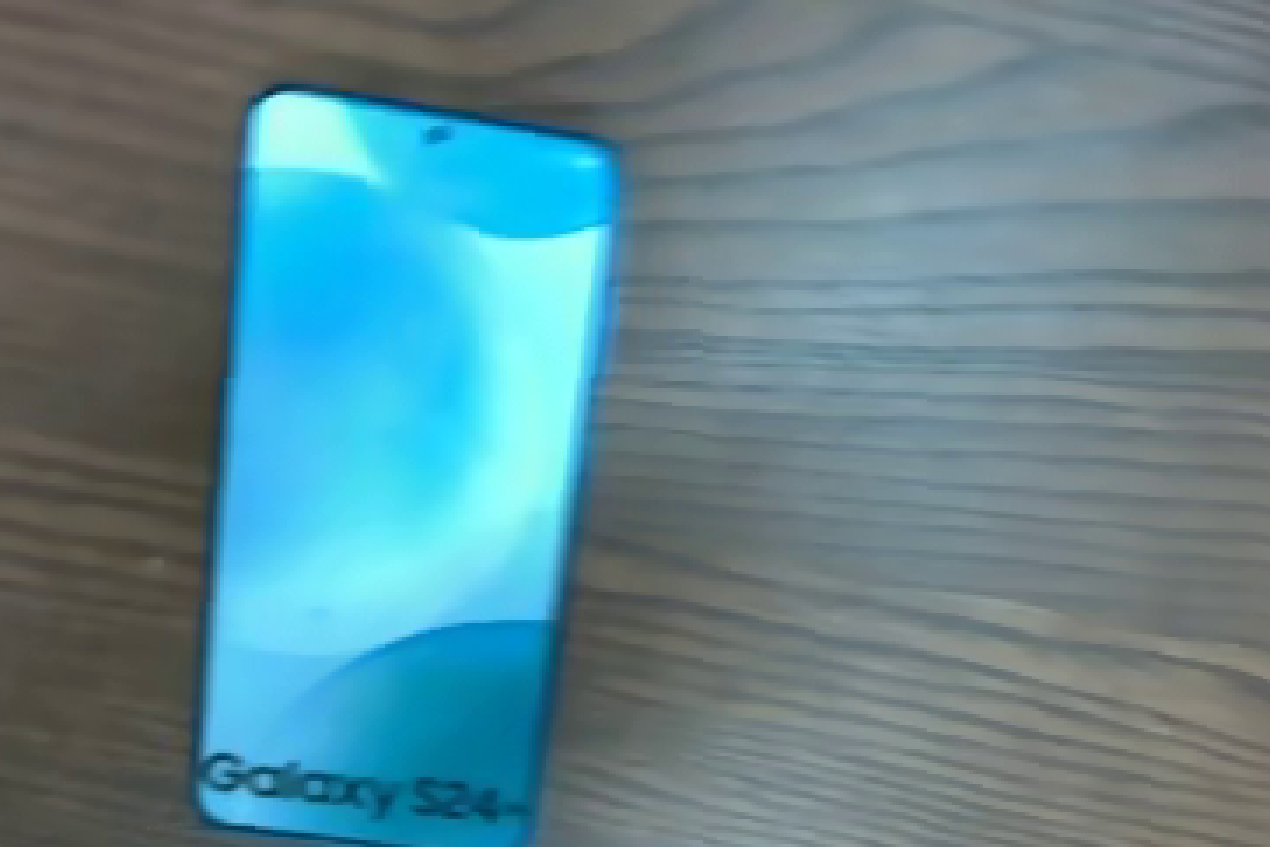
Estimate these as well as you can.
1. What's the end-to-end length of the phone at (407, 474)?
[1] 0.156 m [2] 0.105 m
[1] 0.156 m
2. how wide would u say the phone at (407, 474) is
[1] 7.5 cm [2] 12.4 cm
[1] 7.5 cm
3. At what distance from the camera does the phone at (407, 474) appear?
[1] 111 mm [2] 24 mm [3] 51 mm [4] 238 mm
[4] 238 mm
